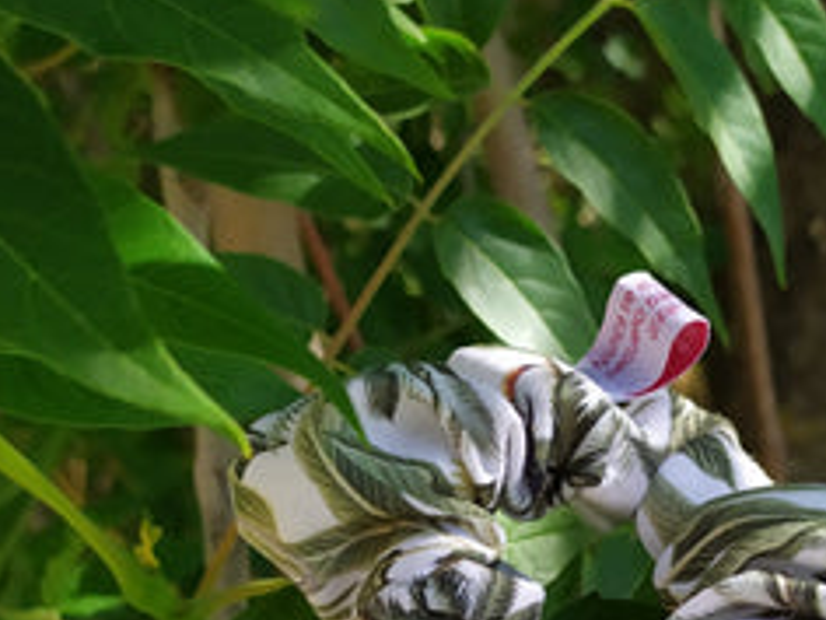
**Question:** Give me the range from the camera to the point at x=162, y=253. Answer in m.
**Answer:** 0.421 m.

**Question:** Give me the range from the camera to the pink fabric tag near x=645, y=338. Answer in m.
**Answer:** 0.520 m.

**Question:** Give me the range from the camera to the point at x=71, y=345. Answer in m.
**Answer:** 0.367 m.

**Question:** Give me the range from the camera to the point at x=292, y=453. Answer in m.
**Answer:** 0.476 m.

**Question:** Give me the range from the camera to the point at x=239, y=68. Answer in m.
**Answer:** 0.408 m.

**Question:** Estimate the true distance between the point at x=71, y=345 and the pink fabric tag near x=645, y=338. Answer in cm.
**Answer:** 17.2 cm.

